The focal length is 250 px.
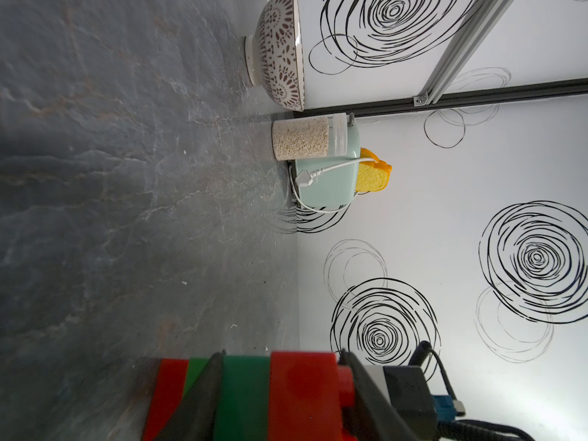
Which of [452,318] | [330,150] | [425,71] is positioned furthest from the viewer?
[452,318]

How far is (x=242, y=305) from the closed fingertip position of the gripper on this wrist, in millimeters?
151

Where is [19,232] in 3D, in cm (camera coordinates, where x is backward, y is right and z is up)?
(-6.2, -7.4, -0.3)

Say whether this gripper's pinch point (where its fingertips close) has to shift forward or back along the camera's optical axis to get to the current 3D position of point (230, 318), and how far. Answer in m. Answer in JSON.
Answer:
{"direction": "forward", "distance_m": 0.109}

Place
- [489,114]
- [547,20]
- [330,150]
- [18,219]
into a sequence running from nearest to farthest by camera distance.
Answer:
[18,219] < [330,150] < [547,20] < [489,114]

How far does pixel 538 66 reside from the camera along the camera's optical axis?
67.3 centimetres

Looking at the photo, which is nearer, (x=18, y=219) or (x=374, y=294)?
(x=18, y=219)

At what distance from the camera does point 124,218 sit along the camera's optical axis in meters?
0.097

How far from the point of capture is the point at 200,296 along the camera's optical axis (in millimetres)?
156

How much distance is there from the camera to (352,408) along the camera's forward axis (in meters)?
0.078

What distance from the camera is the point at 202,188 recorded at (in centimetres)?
16.3

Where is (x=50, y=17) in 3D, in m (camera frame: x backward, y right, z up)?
(-0.072, -0.075, 0.058)

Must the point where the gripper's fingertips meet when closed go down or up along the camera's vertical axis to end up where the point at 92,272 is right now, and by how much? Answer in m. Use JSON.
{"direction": "up", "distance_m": 0.034}

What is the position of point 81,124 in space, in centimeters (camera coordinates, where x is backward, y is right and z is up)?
(-8.0, -7.2, 3.1)

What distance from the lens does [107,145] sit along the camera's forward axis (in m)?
0.090

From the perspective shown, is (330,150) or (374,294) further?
(374,294)

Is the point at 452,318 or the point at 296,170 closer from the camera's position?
the point at 296,170

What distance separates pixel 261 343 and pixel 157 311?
213mm

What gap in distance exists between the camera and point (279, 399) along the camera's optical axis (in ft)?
0.213

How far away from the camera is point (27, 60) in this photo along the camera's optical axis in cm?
6.5

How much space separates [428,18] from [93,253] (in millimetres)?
686

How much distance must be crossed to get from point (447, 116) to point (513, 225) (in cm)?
34.9

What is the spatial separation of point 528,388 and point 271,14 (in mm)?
993

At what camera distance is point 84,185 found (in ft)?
0.264

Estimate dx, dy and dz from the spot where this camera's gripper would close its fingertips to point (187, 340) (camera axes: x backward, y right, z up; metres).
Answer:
(-0.045, -0.057, -0.014)

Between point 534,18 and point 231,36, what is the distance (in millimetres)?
662

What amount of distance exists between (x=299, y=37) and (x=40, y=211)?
0.923 feet
